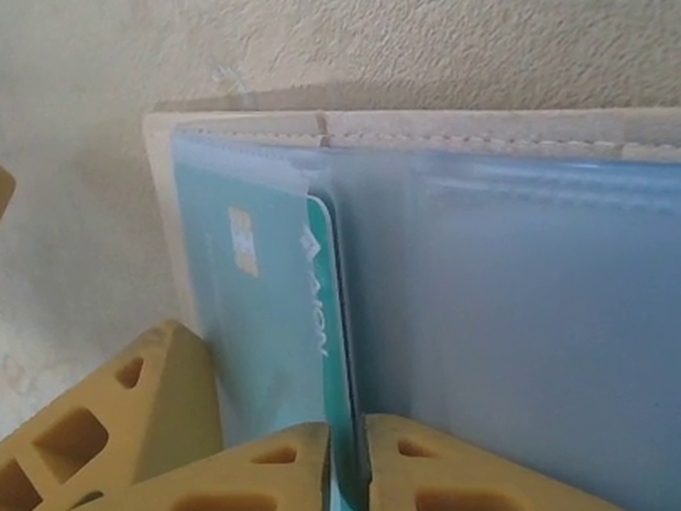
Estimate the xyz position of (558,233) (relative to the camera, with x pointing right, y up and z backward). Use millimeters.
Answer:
(23, 2, -71)

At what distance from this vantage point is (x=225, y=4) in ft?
0.356

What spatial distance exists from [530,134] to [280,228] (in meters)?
0.042

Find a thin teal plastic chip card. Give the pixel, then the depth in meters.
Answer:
(268, 316), 0.111 meters

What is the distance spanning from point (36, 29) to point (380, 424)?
0.143 meters

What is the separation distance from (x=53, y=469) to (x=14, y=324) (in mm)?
196

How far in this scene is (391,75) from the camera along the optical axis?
0.087 m

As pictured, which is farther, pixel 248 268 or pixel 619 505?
pixel 248 268

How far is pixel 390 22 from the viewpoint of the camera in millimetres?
84

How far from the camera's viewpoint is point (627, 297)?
6.7 cm

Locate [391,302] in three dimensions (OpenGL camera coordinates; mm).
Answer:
(7, -6, -93)

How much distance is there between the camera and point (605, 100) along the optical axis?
0.067 metres

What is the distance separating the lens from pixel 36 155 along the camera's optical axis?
0.199 m

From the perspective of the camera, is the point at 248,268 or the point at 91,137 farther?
the point at 91,137

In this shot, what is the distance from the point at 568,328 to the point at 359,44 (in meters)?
0.046

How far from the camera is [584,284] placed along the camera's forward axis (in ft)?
0.231

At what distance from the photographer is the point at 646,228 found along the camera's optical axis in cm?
6.4

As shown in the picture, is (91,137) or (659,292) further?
(91,137)
